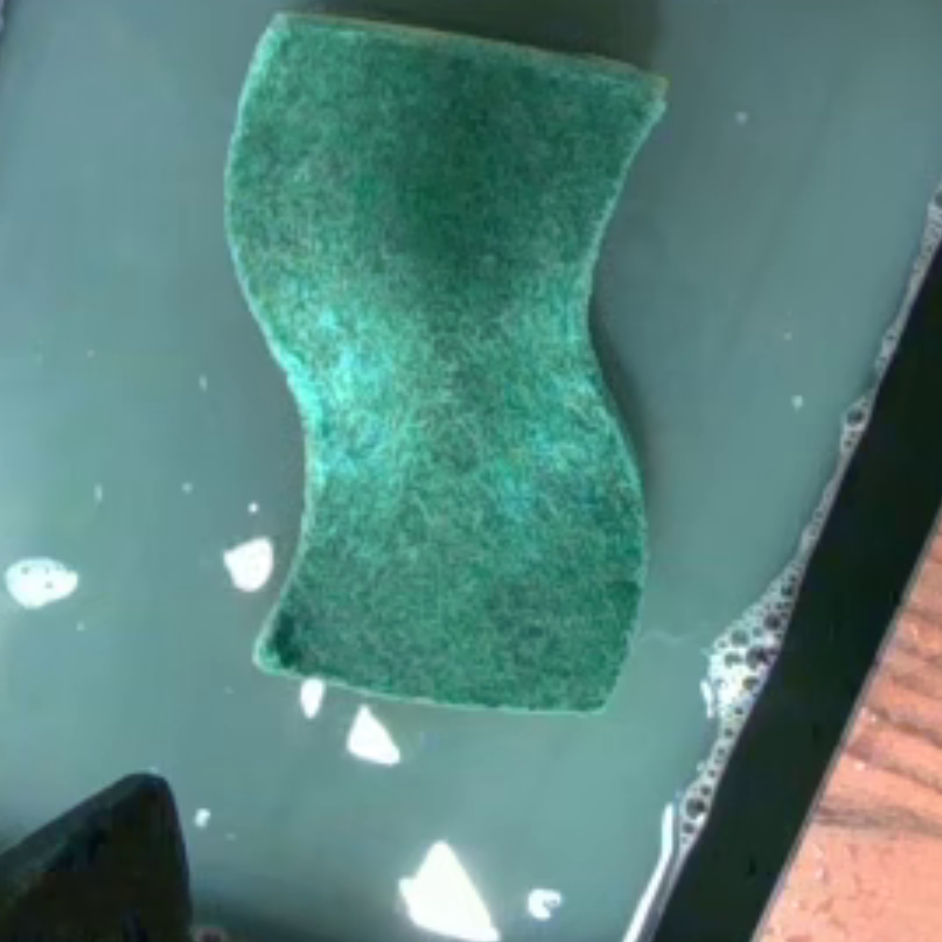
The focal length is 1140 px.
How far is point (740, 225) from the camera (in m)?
0.215
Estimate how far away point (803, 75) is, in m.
0.210
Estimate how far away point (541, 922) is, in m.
0.245
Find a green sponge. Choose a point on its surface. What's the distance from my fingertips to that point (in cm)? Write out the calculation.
Where the fingertips would meet: pixel (612, 843), depth: about 9.5 cm
Green sponge: pixel (432, 145), depth: about 17.5 cm
Forward = object depth - fingertip depth = 17.5 - 9.5 = 8.0 cm
Right of the fingertips: about -2.8 cm
Down from the fingertips: about -7.9 cm
Total distance = sqrt(forward^2 + right^2 + down^2) = sqrt(8.0^2 + (-2.8)^2 + (-7.9)^2) = 11.6 cm
